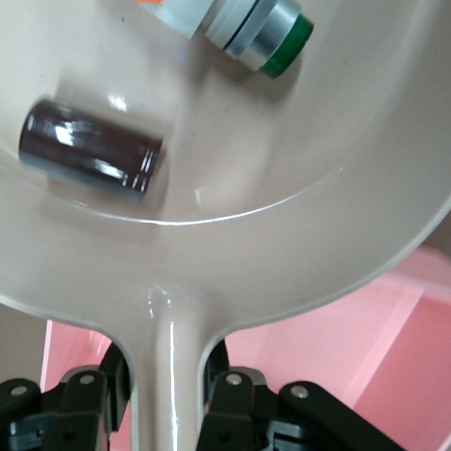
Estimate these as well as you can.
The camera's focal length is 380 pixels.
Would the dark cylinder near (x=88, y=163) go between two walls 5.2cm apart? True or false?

true

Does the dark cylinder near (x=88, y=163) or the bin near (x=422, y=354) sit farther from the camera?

For the dark cylinder near (x=88, y=163) versus the bin near (x=422, y=354), the deeper object is the bin.

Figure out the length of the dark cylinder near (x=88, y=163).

The actual length of the dark cylinder near (x=88, y=163) is close to 5.7cm.

